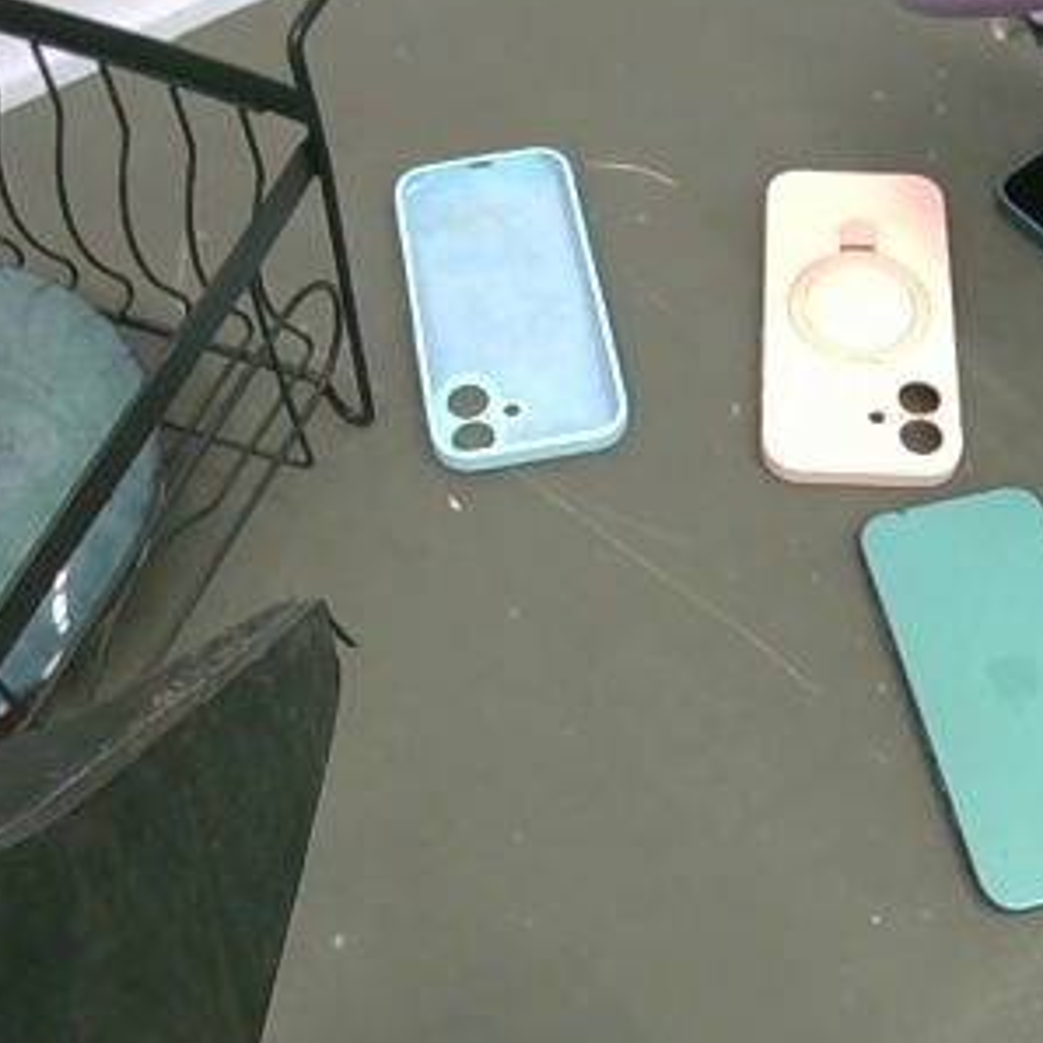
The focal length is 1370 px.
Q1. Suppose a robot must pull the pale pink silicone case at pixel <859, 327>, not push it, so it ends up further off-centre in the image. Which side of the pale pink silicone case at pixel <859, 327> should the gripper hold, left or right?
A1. right

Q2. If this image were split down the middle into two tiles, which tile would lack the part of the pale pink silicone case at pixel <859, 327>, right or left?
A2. left

